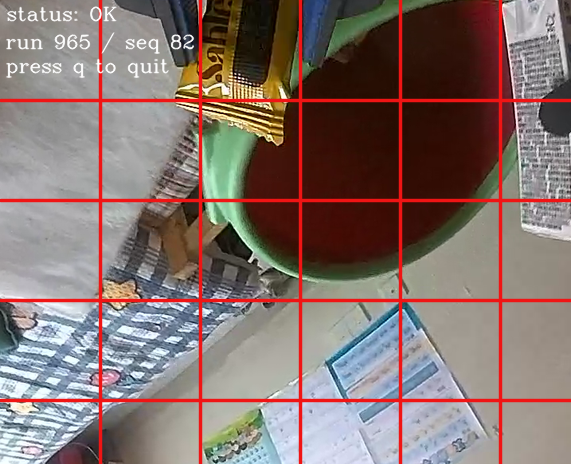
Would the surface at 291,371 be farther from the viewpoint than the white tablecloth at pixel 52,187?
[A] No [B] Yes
[B]

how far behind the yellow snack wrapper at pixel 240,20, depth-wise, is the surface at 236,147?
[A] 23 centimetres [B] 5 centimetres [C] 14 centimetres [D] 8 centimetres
[C]

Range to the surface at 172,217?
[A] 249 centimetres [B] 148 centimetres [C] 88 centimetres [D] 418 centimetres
[C]

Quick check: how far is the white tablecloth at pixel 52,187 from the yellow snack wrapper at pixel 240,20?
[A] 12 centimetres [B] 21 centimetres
[B]

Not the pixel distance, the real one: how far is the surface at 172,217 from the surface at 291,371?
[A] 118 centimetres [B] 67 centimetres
[A]

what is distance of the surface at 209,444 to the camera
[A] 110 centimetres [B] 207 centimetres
[B]

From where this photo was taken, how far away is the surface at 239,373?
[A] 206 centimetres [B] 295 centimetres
[A]

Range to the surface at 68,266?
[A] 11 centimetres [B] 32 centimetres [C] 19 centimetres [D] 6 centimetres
[B]

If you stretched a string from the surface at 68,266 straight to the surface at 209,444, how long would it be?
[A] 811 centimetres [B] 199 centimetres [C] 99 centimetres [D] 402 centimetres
[B]

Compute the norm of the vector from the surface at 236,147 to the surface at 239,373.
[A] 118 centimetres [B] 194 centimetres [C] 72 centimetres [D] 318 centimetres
[B]

